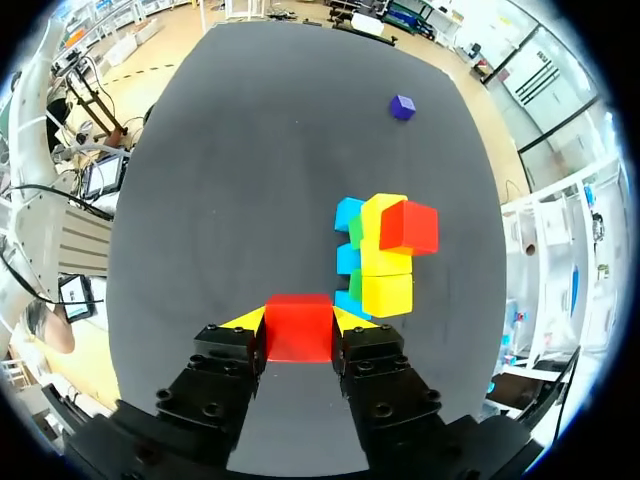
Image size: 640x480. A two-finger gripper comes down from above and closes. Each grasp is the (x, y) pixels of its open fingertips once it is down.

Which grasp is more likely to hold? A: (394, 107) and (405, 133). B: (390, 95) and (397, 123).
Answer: B

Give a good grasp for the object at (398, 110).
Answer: [[383, 109], [418, 117]]

